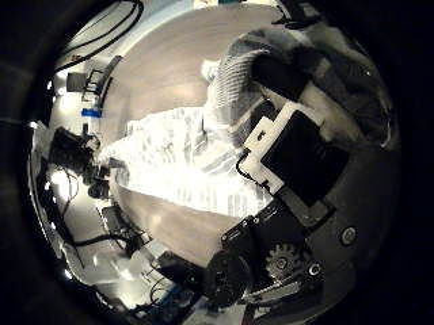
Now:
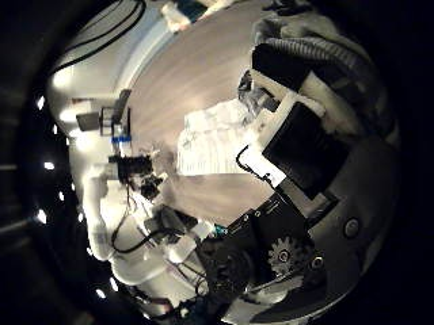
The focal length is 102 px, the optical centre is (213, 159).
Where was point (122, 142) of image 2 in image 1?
[91, 116]
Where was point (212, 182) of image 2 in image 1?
[174, 214]
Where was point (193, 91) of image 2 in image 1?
[181, 76]
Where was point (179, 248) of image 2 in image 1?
[131, 265]
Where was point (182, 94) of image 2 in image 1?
[166, 76]
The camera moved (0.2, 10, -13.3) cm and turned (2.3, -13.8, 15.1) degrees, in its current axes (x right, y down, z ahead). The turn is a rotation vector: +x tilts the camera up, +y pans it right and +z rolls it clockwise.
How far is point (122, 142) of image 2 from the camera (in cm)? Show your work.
Same point in image 1: (91, 116)
Lens distortion: too large to triangulate
Depth by eye ≈ 87.7 cm
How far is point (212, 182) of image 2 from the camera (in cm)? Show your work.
Same point in image 1: (174, 214)
Lens distortion: too large to triangulate
Depth by eye ≈ 41.2 cm
